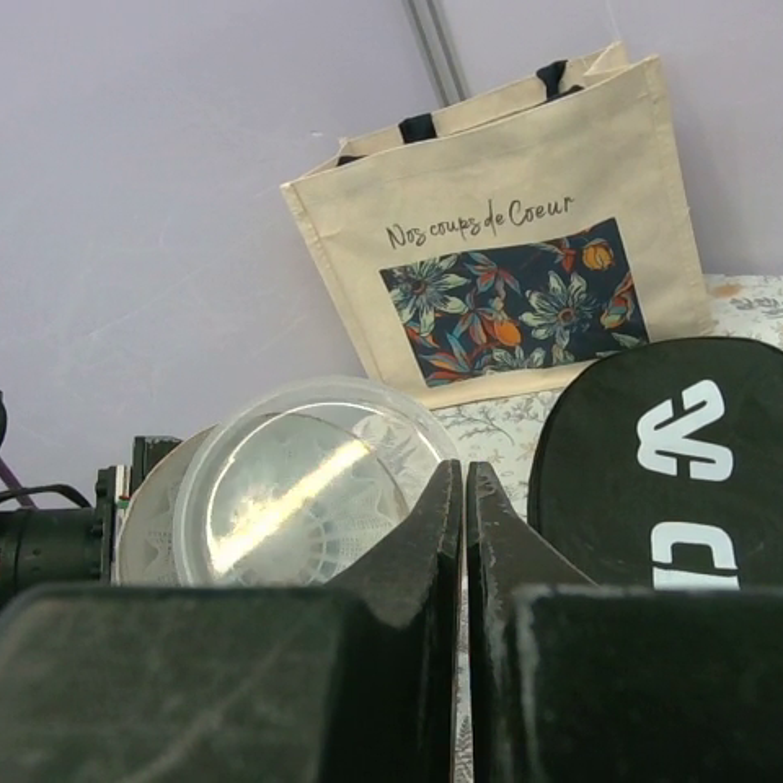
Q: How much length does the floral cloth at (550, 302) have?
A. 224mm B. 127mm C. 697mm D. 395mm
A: A
